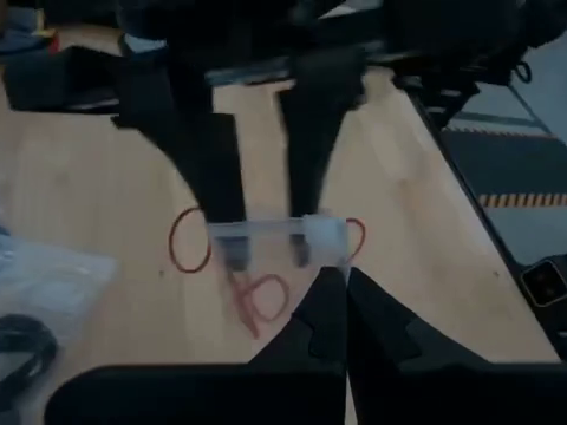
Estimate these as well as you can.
How much deeper does the surface at (104, 226) sit in the image than the surface at (121, 371)?
A) 30 centimetres
B) 225 centimetres
C) 115 centimetres
D) 59 centimetres
A
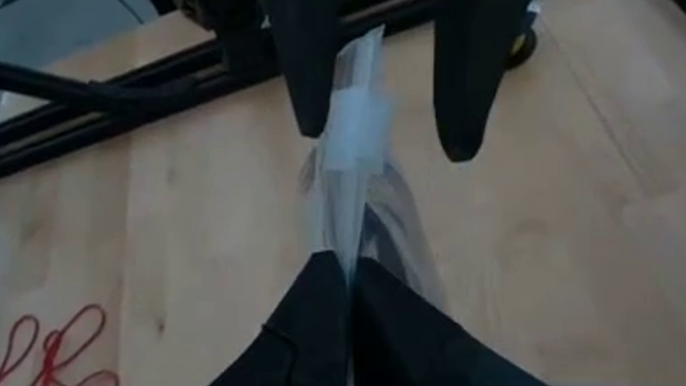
How much deeper does the surface at (34, 251) sit in the image than the surface at (639, 168)?
A) 11 centimetres
B) 25 centimetres
C) 7 centimetres
D) 17 centimetres
A
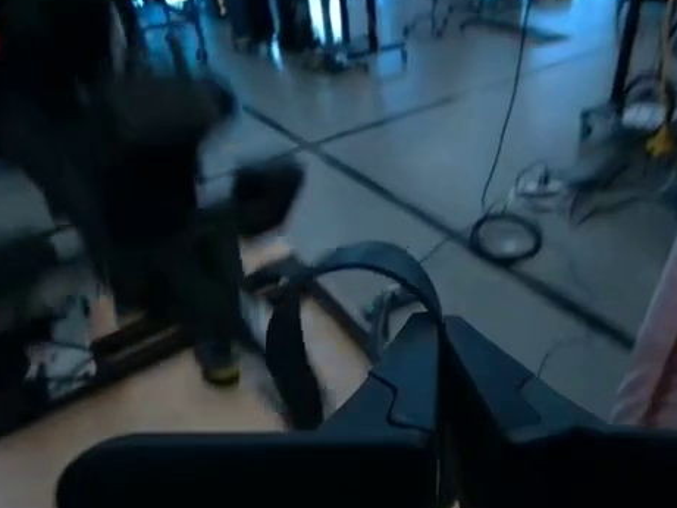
How much deeper does the surface at (364, 207) sit in the image than the surface at (262, 228)?
A) 203 centimetres
B) 138 centimetres
A
